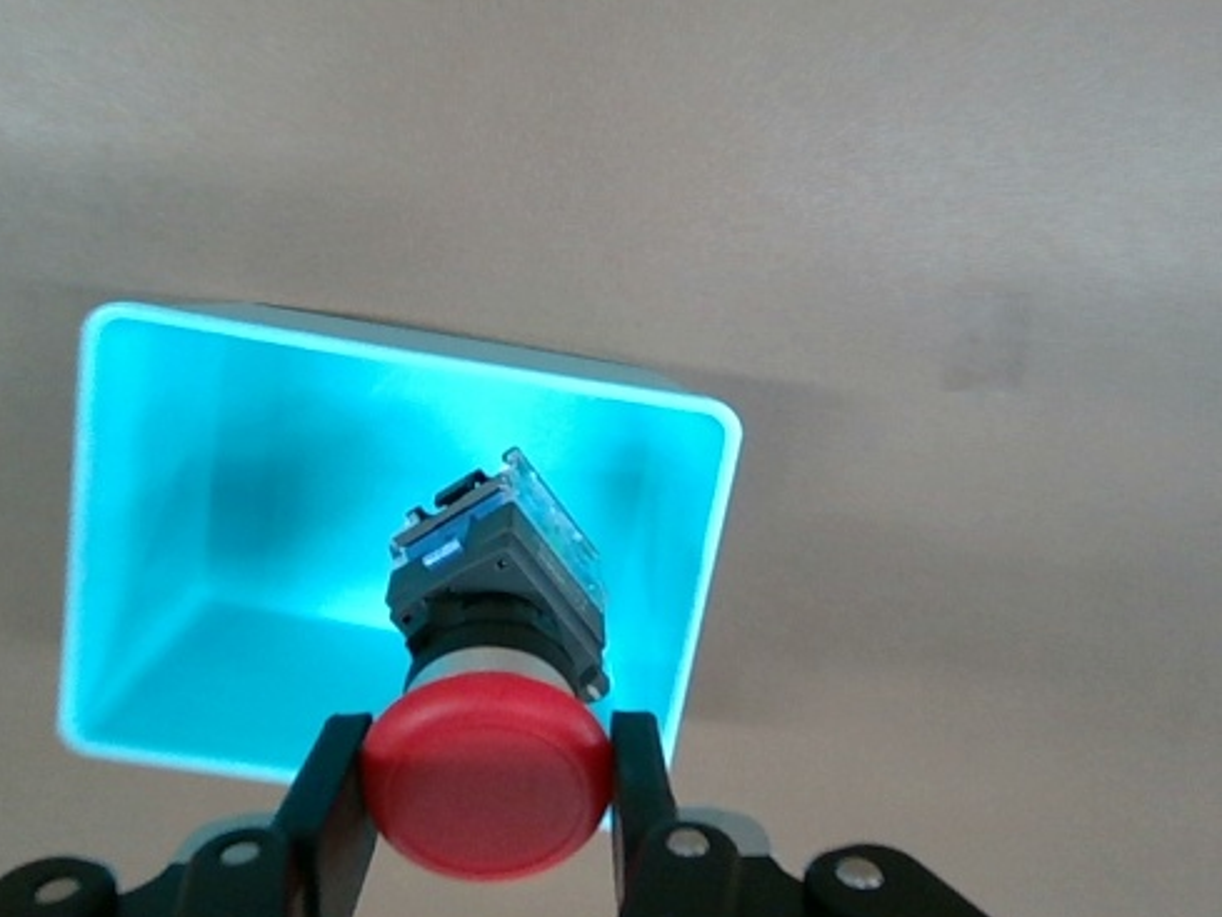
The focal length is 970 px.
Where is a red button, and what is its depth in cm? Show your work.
Location: (488, 773)
Endpoints: (361, 775), (611, 775)
Span in pixels = 611 - 361 = 250 px
True span ≈ 3.7 cm
Depth = focal length * true span / span in pixels = 970 * 3.7 / 250 = 14.4 cm
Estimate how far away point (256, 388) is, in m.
0.278
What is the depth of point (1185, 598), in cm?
29.8
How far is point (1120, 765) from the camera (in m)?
0.311
